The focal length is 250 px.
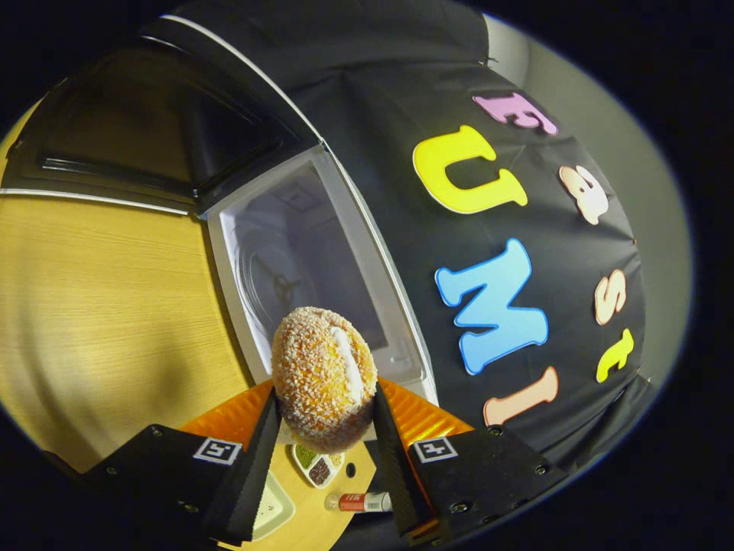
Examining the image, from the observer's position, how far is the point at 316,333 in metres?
0.119

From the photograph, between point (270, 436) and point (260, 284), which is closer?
point (270, 436)

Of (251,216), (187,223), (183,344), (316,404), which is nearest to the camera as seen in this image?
(316,404)

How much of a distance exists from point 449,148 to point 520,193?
0.252 meters

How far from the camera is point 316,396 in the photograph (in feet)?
0.332

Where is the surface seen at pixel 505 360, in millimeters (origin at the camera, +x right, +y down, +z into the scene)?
(405, 262, 578)

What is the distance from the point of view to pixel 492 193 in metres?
0.589

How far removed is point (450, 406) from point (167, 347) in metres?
0.698

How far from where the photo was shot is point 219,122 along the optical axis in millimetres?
221

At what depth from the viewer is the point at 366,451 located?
50.4cm

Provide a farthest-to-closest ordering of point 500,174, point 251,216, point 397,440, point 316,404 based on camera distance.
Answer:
point 500,174 > point 251,216 > point 316,404 > point 397,440

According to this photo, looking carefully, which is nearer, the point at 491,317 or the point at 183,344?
the point at 183,344

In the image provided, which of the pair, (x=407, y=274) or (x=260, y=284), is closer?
(x=260, y=284)

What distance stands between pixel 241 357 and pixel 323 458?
0.275 meters

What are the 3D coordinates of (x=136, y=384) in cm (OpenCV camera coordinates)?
(-22.3, 12.6, 13.5)

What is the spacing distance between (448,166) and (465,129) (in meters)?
0.188

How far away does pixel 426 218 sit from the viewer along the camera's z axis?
0.607 meters

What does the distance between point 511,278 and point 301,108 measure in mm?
850

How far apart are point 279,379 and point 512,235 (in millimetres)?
686

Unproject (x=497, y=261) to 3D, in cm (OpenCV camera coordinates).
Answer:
(35.3, -4.3, 58.9)

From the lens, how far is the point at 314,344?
0.115 m

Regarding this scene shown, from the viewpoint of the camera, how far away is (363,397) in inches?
4.32

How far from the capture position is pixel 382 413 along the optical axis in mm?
101
